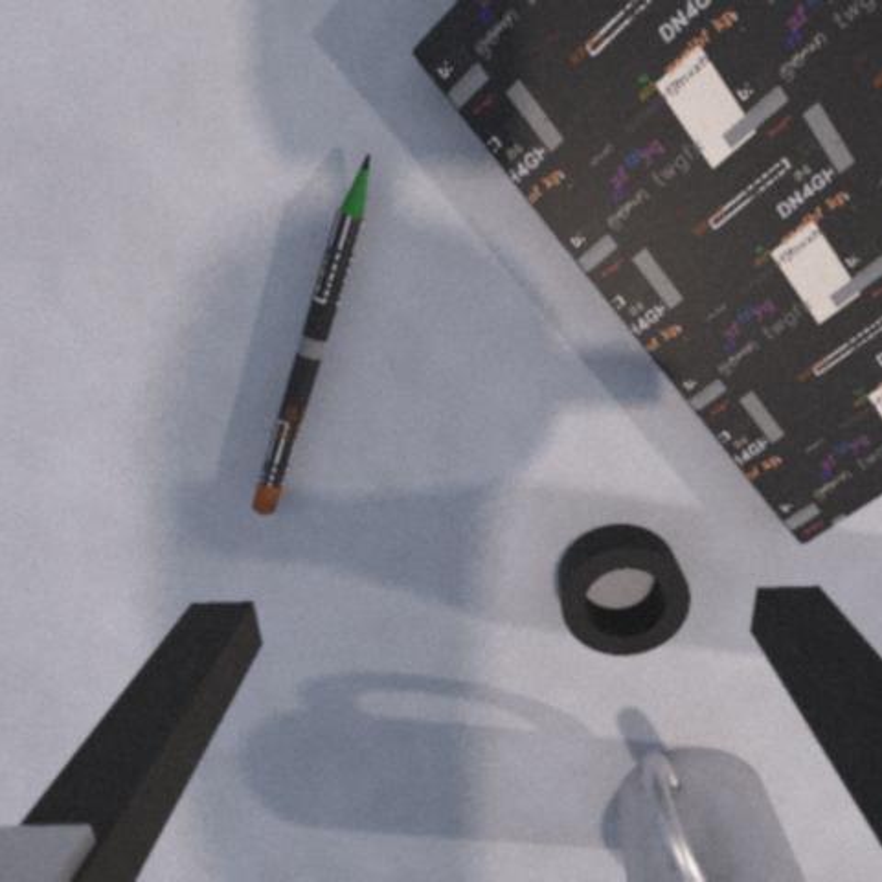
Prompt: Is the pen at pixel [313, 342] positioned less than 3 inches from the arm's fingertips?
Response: no

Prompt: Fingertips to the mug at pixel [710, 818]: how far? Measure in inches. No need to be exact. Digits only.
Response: 8

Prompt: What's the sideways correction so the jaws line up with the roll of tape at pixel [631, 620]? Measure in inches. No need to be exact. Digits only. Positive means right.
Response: 2

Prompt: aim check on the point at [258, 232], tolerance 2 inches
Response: no

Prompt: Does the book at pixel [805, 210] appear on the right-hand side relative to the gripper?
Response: yes

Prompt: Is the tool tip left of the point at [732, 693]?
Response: yes

